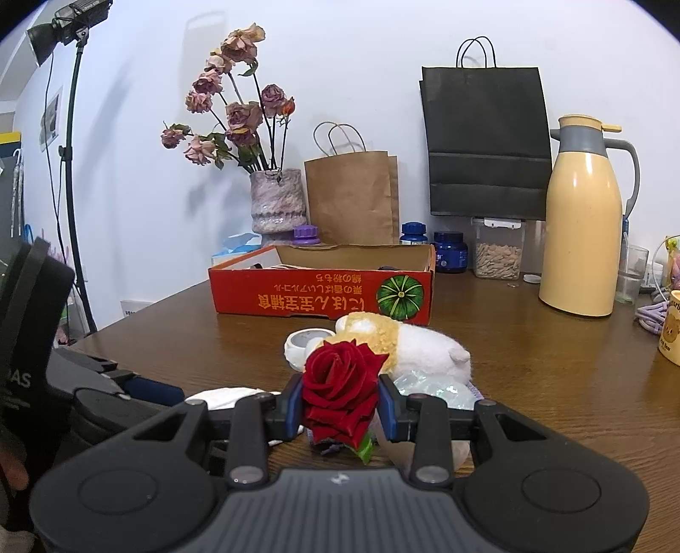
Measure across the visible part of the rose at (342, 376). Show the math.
Actual size ≈ 4.2 cm
Endpoints: (329, 438), (350, 342)
Size in pixels = √((350 - 329)² + (438 - 342)²) = 98 px
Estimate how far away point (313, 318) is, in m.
0.431
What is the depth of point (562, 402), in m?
0.216
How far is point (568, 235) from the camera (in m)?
0.370
